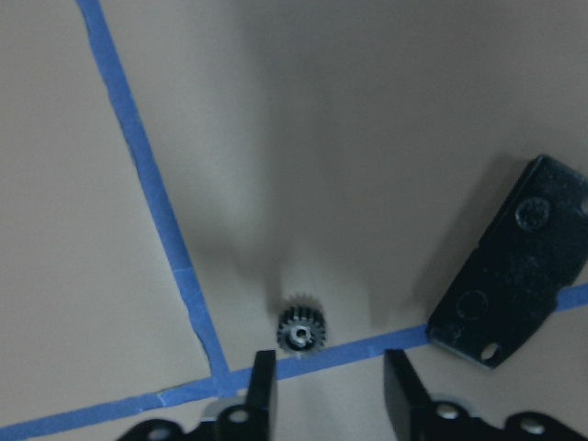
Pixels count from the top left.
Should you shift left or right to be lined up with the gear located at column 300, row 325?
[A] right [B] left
[B] left
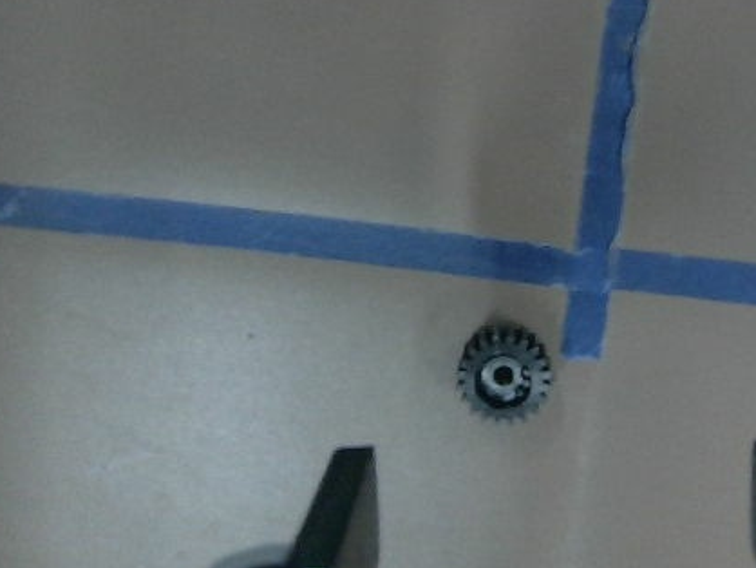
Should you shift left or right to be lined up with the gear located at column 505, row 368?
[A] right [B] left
[B] left
